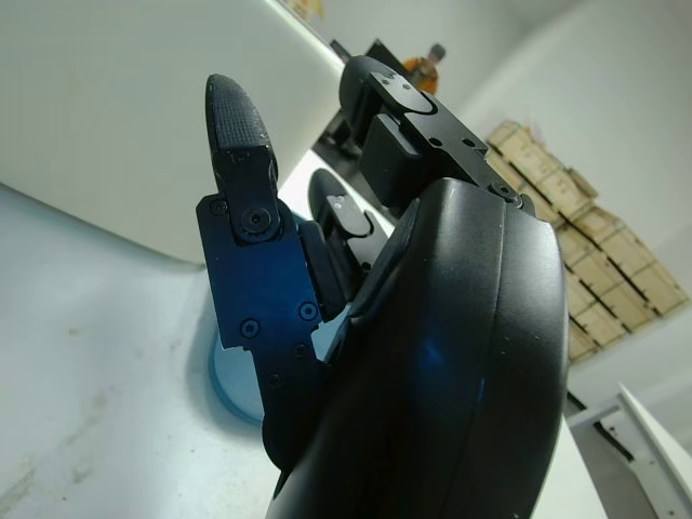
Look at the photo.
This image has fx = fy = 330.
### Estimate how far pixel (143, 34) lies from pixel (120, 41) in the physical scene. (in meters) Reply in plain English.
Just about 0.011m.

### What's the distance to pixel (143, 34) from the camera position (meters)? Reply in plain English.
Close to 0.149m.

### please estimate depth for pixel (120, 41)
(in meters) Reply in plain English.
Roughly 0.149m.

